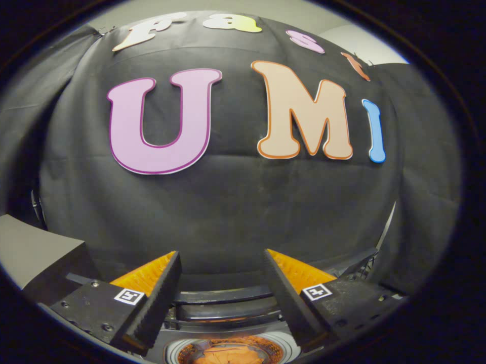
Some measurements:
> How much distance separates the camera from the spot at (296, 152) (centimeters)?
39.0 cm
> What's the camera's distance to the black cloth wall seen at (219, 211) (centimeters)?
37.7 cm
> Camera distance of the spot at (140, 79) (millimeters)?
294 mm
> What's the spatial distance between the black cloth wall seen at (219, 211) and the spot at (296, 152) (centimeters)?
24.7 cm
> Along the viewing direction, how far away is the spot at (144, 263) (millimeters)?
355 mm
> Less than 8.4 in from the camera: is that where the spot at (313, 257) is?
no
